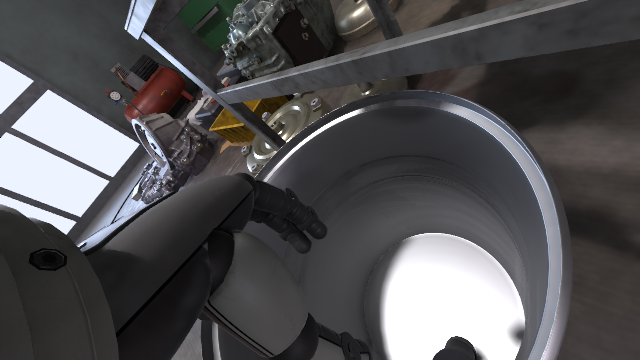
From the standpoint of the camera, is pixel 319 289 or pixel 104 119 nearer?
pixel 319 289

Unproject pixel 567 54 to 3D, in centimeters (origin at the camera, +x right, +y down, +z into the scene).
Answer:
(41.1, -20.8, 43.5)

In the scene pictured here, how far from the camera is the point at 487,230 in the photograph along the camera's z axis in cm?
29.5

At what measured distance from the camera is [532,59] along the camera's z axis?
47.0 cm

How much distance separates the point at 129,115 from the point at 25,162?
2.629 ft

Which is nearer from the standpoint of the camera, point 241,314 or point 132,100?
point 241,314

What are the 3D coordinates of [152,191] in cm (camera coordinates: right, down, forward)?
(-79.6, 5.5, 124.7)

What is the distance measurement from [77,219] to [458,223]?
9.402ft

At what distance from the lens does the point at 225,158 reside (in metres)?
1.13

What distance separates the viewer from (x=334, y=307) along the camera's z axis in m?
0.36

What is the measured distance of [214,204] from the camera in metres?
0.08

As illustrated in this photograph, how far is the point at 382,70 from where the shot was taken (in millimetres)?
195

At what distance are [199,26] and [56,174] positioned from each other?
1.62 metres

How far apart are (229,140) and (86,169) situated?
185.3 centimetres

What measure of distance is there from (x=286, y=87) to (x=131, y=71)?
94.53 inches

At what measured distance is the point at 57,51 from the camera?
6.491 feet

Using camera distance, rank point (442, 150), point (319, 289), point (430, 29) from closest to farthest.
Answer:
point (430, 29) < point (442, 150) < point (319, 289)

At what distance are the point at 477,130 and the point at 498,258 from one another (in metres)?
0.22

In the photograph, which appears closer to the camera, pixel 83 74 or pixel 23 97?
pixel 23 97

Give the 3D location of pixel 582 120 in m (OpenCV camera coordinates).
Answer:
(0.369, -0.084, 0.369)

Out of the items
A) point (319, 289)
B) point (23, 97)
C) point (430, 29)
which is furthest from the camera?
point (23, 97)

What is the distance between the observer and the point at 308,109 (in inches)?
26.13

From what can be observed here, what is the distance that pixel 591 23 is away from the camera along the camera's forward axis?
11.1 cm
